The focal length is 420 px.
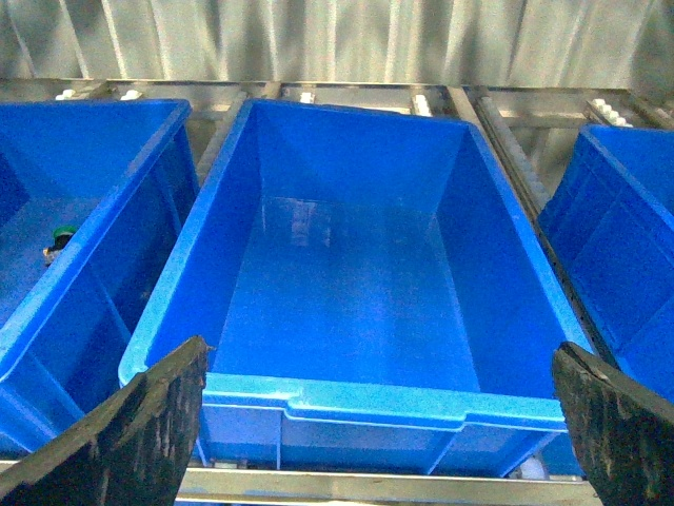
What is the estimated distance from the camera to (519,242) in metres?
0.433

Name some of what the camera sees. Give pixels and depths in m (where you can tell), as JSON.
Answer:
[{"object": "green-capped button", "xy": [63, 231]}, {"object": "empty blue tote", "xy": [348, 395], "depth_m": 0.277}]

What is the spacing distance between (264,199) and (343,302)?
0.261 metres

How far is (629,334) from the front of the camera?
0.476 meters

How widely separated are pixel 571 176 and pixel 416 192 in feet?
0.768

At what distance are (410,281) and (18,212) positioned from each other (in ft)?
2.075

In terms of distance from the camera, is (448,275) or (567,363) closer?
(567,363)

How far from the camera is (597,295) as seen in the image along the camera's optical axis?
533mm

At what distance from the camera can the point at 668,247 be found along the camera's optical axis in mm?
441

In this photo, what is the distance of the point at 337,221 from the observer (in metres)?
0.704

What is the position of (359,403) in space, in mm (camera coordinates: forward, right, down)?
(273, 15, 94)

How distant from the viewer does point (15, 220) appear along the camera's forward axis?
2.153 feet

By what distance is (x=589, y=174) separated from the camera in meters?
0.566

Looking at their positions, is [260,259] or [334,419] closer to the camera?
[334,419]

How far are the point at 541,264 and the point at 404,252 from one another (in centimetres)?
27.0

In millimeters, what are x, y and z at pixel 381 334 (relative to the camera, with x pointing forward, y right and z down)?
(534, 57, 95)

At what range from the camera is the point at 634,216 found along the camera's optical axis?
0.486 meters

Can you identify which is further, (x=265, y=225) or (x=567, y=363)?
(x=265, y=225)
